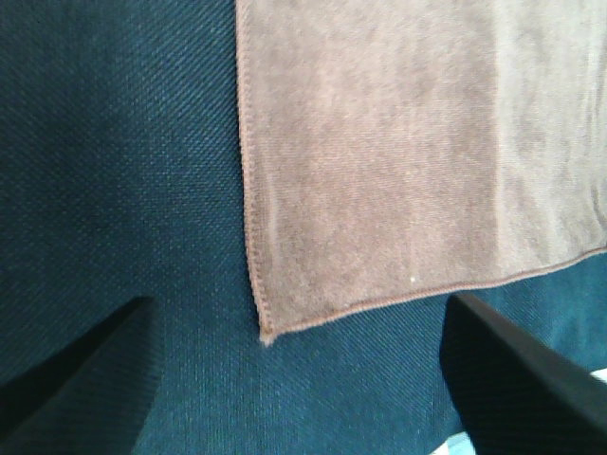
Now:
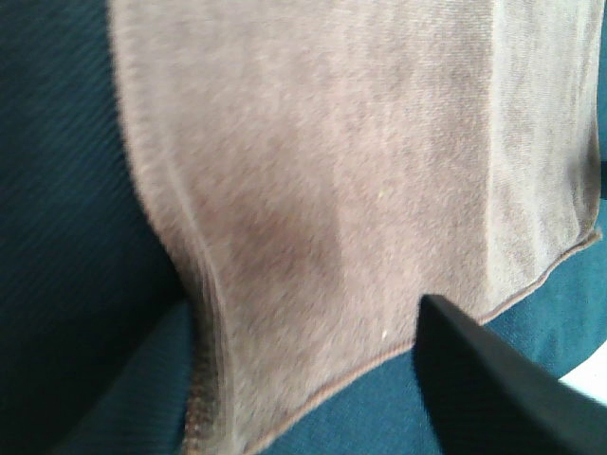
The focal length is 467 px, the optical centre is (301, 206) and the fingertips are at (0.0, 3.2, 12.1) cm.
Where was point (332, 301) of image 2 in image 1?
[366, 242]
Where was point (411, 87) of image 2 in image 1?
[431, 98]
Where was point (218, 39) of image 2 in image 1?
[295, 60]
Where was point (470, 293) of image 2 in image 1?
[484, 259]
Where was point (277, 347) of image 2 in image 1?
[328, 266]
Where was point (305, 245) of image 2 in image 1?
[347, 198]
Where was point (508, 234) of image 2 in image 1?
[523, 221]
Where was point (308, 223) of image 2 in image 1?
[349, 183]
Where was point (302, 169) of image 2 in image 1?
[345, 146]
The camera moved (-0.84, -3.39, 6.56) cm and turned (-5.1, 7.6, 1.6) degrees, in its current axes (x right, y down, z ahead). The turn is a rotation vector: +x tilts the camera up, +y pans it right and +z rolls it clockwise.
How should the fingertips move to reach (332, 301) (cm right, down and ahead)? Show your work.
In image 1: (366, 242)
Lens distortion: small
Without the rotation = (366, 242) rotated by (5.1, -7.6, -1.6) degrees = (304, 199)
Disparity in y = 199 − 301 = -102 px
Pixels from centre = 199 − 206 = -7 px
Depth = (focal length × move down − pixels from centre × move ahead) / disparity = (467 × (-3.39) − (-7) × 6.56) / (-102) = (-1583.13 − (-45.92)) / (-102) = -1537.21 / (-102) = 15.1 cm
Right of the camera = (x − centre x) × depth / focal length = (332 − 301) × 15.1 / 467 = 1.0 cm
Down from the camera = (y − centre y) × depth / focal length = (301 − 206) × 15.1 / 467 = 3.1 cm
Offset = (right, down, depth) − fingertips = (1.0, 3.1, 15.1) − (0.0, 3.2, 12.1) = (1.0, -0.1, 3.0) cm
Is that point where the fingertips would close? no
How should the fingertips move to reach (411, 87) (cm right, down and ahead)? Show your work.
In image 1: (431, 98)
Lens distortion: small
Without the rotation = (431, 98) rotated by (5.1, -7.6, -1.6) degrees = (365, 54)
Disparity in x = 365 − 411 = -46 px
Pixels from centre = 365 − 301 = 64 px
Depth = (focal length × move right − pixels from centre × move ahead) / disparity = (467 × (-0.84) − 64 × 6.56) / (-46) = (-392.28 − 419.84) / (-46) = -812.12 / (-46) = 17.7 cm
Right of the camera = (x − centre x) × depth / focal length = (411 − 301) × 17.7 / 467 = 4.2 cm
Down from the camera = (y − centre y) × depth / focal length = (87 − 206) × 17.7 / 467 = -4.5 cm
Offset = (right, down, depth) − fingertips = (4.2, -4.5, 17.7) − (0.0, 3.2, 12.1) = (4.2, -7.7, 5.6) cm
Is that point where the fingertips would close? no
